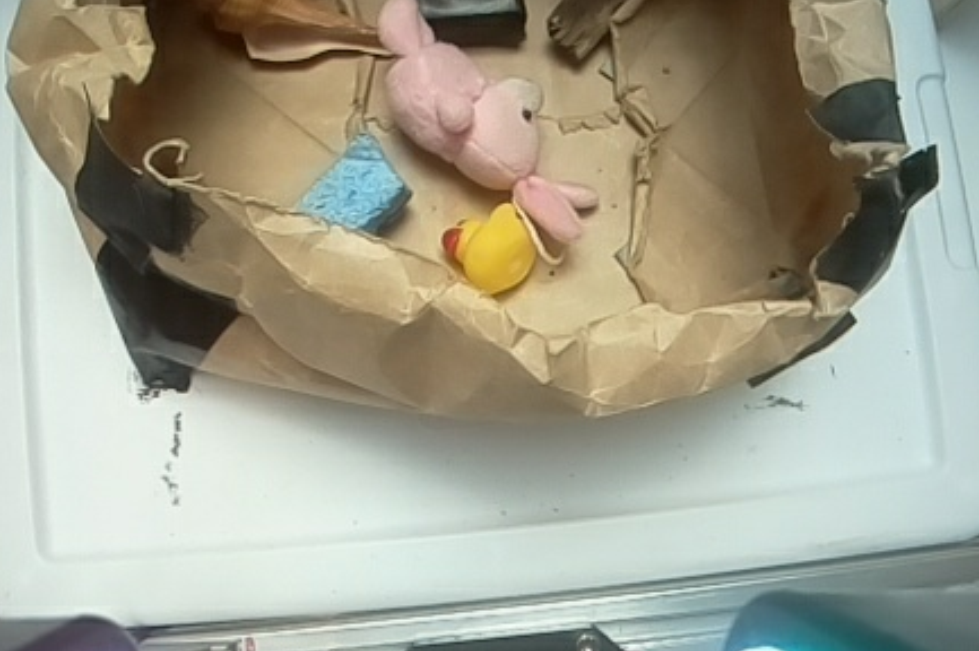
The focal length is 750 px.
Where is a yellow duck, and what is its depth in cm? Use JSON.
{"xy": [496, 254], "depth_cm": 28.1}
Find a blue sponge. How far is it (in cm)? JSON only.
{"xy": [360, 188], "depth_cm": 27.7}
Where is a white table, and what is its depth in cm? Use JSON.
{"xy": [478, 491], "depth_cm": 29.0}
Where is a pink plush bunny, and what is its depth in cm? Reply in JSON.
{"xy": [460, 109], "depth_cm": 26.8}
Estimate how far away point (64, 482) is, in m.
0.293
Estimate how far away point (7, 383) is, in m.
0.295
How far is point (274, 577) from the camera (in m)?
0.288
